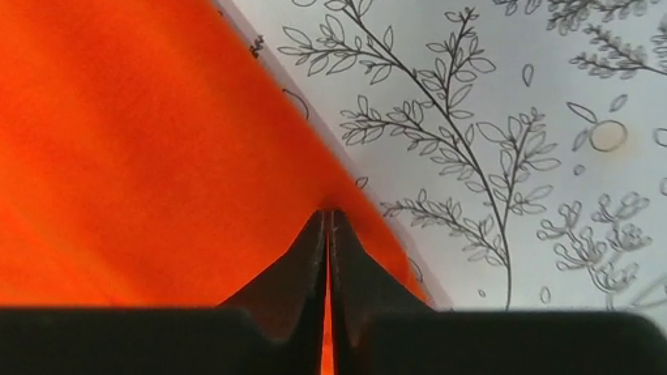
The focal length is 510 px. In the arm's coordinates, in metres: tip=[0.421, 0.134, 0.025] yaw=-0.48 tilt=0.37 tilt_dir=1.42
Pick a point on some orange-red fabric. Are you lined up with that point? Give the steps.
Orange-red fabric: at (110, 154)
Where the gripper would land: (329, 208)
Gap right in the image ~ -0.068 m
Gap up in the image ~ 0.013 m
Image right, in the arm's axes = (cos(yaw), sin(yaw)) = (cos(-0.48), sin(-0.48)) = (0.887, -0.462)
Image up, in the arm's axes = (-sin(yaw), cos(yaw)) = (0.462, 0.887)
Move = gap right * image right + gap up * image up = -0.068 * (0.887, -0.462) + 0.013 * (0.462, 0.887) = (-0.054, 0.043) m
New position = tip + move = (0.421, 0.134) + (-0.054, 0.043) = (0.367, 0.177) m
Length of the move = sqrt((-0.054)**2 + 0.043**2) = 0.069 m
Lined up (within 0.02 m)? 0.069 >= 0.02, so no
